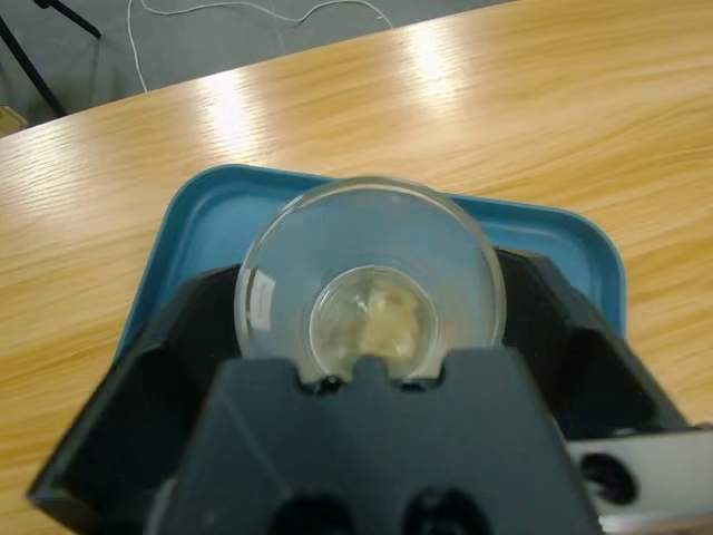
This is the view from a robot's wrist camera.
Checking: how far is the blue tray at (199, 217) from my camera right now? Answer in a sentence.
The range from the camera to the blue tray at (199, 217) is 18.9 cm.
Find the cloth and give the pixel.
I don't see any cloth in this image.
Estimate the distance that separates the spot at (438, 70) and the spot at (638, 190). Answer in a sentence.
In the real scene, the spot at (438, 70) and the spot at (638, 190) are separated by 13.9 cm, point to point.
